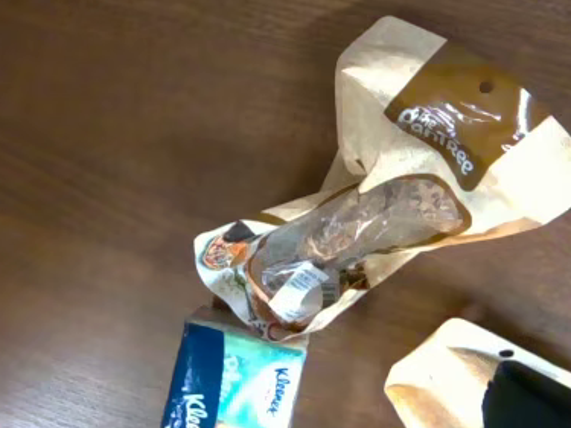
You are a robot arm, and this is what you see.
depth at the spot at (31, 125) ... 0.354 metres
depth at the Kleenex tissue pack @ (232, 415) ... 0.282 metres
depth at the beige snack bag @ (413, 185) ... 0.273 metres
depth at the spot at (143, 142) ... 0.345 metres
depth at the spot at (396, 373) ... 0.279 metres
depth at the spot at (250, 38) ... 0.336 metres
